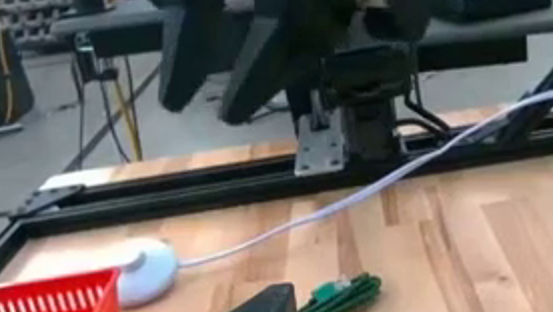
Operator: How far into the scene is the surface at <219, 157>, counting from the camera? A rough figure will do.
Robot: 79 cm, roughly.
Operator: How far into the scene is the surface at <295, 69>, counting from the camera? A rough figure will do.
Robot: About 34 cm from the camera.
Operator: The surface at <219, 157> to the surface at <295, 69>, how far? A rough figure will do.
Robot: Close to 47 cm.
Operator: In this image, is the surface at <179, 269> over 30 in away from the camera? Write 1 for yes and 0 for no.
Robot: 0
